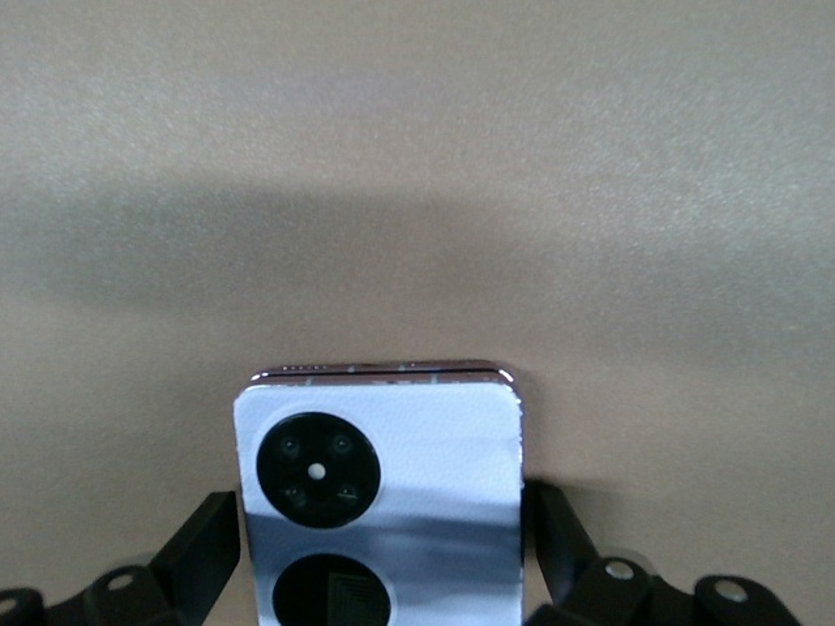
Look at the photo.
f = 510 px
1. How far away from the viewer does the phone at column 381, row 470 sit?
12.5 cm
